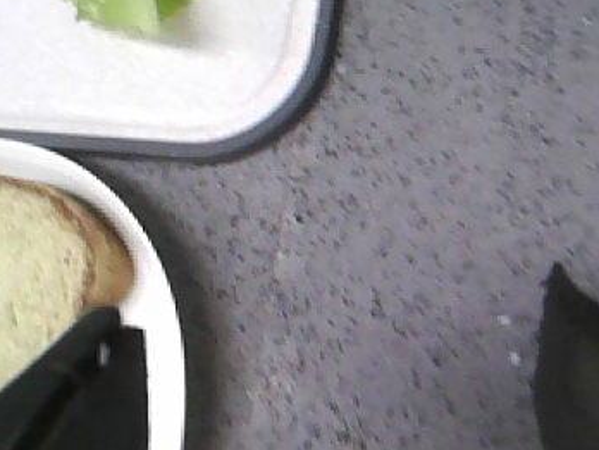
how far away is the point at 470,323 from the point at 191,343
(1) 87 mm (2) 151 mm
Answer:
1
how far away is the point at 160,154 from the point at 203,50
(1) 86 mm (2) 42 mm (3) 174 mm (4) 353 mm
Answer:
2
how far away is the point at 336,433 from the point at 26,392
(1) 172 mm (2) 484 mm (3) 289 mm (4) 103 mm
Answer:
1
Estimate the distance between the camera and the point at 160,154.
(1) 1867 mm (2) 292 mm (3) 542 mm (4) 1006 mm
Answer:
2
